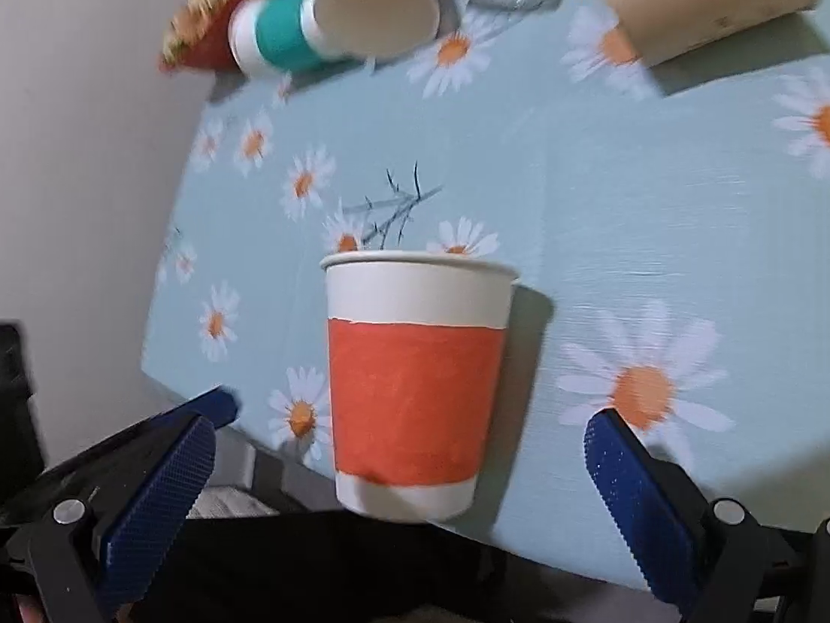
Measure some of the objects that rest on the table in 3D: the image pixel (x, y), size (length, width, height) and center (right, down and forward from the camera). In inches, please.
1. orange and white cup: [416, 340]; [3.7, 1.9, 2.7]; [0.2, 1.2, 6.6] in

